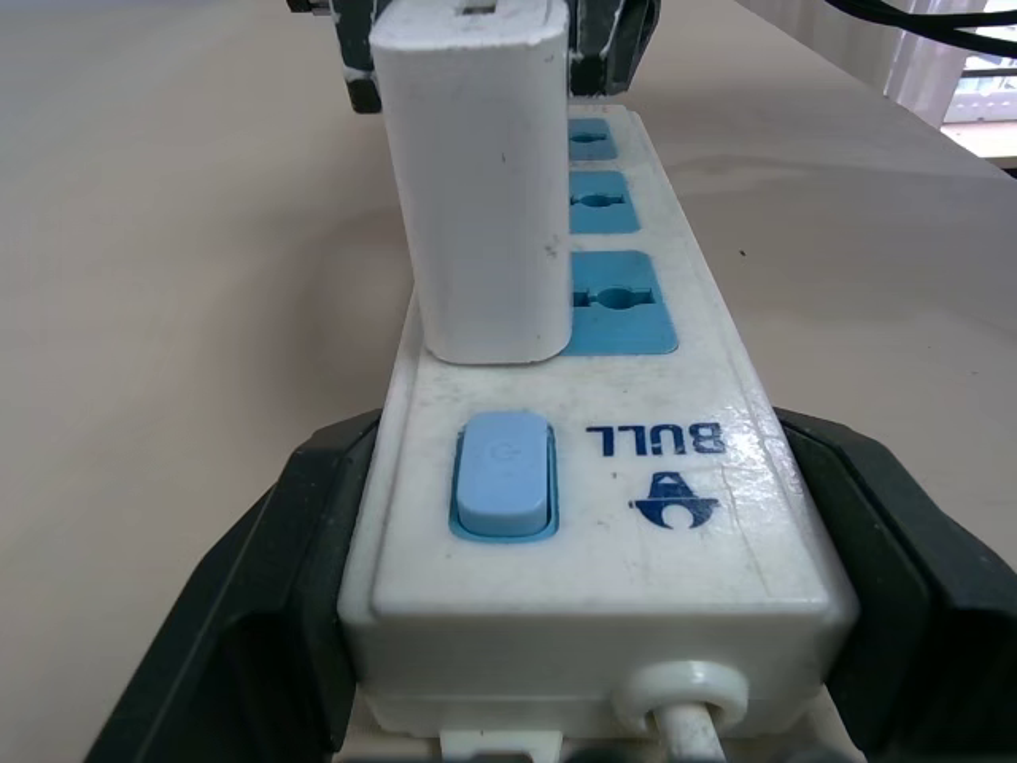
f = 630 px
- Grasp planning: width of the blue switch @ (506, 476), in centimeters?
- 1 centimeter
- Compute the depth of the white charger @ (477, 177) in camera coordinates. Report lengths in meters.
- 0.07 meters
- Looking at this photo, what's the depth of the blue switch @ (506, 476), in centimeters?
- 7 centimeters
